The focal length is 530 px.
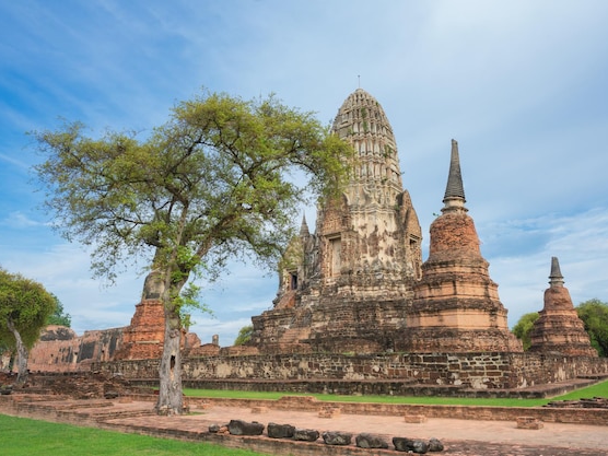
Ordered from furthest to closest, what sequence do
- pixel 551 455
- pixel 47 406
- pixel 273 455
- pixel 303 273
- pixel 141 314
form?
pixel 303 273 → pixel 141 314 → pixel 47 406 → pixel 273 455 → pixel 551 455

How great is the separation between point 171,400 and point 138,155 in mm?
6385

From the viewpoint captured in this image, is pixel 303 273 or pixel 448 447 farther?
pixel 303 273

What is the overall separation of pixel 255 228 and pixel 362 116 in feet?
71.4

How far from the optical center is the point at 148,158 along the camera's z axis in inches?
560

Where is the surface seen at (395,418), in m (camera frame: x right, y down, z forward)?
(2.01, 4.19, 11.58)

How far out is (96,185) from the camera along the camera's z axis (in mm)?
14817

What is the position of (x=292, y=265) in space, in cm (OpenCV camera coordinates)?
(-37, 119, 1694)

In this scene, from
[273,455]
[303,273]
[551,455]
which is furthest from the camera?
[303,273]

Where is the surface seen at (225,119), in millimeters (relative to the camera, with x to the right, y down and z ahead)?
(-2057, -2854, 13975)

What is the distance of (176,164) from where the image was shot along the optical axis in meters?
14.6

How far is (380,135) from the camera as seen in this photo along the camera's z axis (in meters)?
35.0

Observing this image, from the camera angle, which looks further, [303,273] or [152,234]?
[303,273]

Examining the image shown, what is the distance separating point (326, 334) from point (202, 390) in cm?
887

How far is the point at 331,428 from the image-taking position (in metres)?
9.89

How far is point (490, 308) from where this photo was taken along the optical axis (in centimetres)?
1897

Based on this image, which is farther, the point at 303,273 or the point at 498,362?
the point at 303,273

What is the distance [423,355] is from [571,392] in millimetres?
5010

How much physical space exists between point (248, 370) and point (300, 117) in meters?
12.8

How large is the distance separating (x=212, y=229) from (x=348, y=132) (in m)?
22.1

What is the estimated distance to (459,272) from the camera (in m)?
19.4

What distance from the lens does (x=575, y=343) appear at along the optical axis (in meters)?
30.4

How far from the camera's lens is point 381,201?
3335cm
